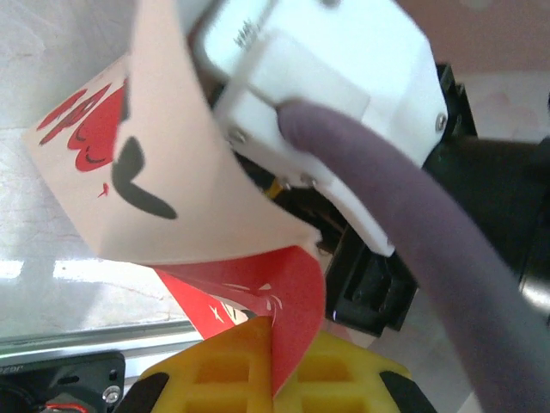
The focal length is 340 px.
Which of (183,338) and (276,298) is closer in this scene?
(276,298)

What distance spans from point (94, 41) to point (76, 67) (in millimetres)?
24

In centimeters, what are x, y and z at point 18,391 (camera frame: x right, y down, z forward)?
(-19.9, 14.5, 26.5)

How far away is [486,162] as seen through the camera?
0.094 meters

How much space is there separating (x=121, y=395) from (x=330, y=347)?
0.319m

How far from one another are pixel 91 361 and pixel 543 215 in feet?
1.116

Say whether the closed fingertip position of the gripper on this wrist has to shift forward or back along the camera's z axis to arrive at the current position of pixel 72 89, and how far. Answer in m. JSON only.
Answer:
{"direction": "forward", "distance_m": 0.160}

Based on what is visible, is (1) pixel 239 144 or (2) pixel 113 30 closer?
(1) pixel 239 144

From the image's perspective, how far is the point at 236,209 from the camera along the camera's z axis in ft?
0.239

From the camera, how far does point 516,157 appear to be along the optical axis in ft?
0.296

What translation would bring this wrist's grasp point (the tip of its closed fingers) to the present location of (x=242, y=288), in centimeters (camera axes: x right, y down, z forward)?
(-0.8, -1.3, 0.0)

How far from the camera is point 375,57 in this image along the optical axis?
0.260 ft

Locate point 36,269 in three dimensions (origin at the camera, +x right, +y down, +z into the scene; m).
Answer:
(-0.185, 0.049, 0.265)

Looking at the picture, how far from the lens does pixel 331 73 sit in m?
0.074

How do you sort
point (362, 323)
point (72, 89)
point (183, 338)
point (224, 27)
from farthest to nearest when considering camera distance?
point (183, 338), point (72, 89), point (362, 323), point (224, 27)

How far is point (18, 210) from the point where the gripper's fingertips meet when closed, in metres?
0.250

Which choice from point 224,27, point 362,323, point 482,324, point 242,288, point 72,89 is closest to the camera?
point 482,324

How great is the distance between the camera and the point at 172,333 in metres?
0.329

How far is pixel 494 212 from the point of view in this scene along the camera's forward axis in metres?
0.088

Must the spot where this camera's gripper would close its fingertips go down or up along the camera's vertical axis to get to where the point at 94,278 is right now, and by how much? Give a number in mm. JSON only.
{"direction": "down", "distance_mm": 25}

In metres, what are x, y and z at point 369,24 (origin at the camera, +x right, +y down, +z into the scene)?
(0.023, -0.042, 0.078)

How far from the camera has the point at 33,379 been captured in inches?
10.91

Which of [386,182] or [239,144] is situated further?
[239,144]

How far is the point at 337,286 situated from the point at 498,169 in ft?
0.184

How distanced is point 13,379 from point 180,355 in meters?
0.293

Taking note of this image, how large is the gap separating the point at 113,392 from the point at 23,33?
304 millimetres

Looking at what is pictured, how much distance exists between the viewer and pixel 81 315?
11.30 inches
